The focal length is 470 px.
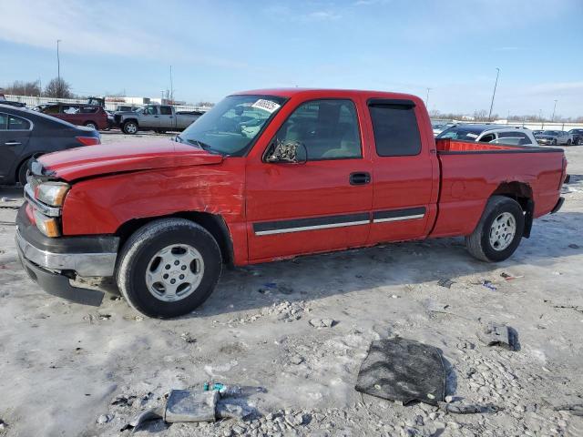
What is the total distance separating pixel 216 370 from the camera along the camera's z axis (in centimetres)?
313

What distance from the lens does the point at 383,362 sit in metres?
3.27

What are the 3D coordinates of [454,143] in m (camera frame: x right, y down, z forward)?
(2.32, -1.07, 6.77)

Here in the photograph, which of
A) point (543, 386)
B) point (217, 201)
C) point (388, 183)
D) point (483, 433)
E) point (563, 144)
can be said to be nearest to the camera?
point (483, 433)

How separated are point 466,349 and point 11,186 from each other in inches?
307

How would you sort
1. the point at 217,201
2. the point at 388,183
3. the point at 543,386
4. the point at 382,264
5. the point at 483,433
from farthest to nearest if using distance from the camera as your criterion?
1. the point at 382,264
2. the point at 388,183
3. the point at 217,201
4. the point at 543,386
5. the point at 483,433

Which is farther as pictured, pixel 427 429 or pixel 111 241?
pixel 111 241

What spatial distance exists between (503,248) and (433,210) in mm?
1378

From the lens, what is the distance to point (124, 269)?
3.52m

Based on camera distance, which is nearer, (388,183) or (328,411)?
(328,411)

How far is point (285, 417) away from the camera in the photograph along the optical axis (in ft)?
8.77

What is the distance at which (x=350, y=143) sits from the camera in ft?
14.5

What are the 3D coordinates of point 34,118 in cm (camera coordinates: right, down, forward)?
(-428, -166, 791)

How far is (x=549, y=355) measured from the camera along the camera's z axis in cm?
359

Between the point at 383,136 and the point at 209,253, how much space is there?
2.05 metres

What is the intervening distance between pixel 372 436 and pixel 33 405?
74.4 inches

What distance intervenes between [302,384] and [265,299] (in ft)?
4.38

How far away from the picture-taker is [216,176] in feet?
12.3

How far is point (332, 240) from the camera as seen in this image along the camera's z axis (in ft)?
14.5

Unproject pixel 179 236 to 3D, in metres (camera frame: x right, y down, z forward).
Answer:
(-0.85, 0.14, 3.63)

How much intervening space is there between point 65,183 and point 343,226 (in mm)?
2361

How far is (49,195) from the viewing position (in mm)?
3395

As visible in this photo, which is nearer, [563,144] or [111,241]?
[111,241]
